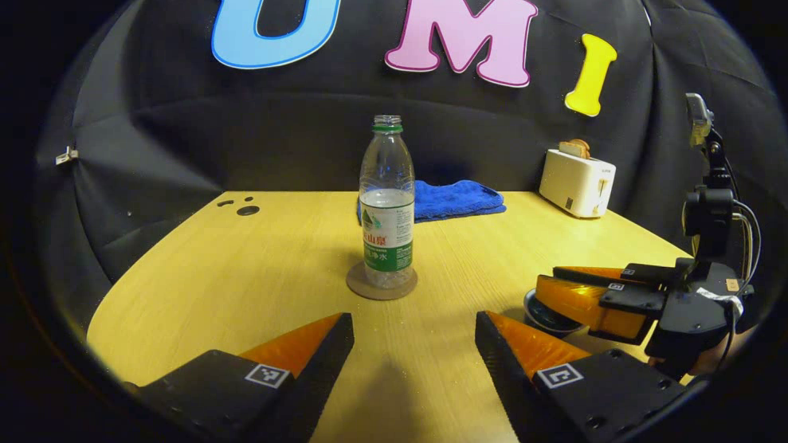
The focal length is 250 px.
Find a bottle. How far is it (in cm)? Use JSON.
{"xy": [385, 178], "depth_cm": 26.1}
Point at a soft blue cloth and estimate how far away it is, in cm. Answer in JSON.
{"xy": [462, 198], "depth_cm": 61.3}
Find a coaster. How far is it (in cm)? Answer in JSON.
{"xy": [363, 288], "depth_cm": 32.2}
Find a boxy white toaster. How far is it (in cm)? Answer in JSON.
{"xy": [576, 185], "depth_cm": 54.7}
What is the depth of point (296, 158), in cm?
59.6
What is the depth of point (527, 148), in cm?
66.0
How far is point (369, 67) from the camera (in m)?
0.499
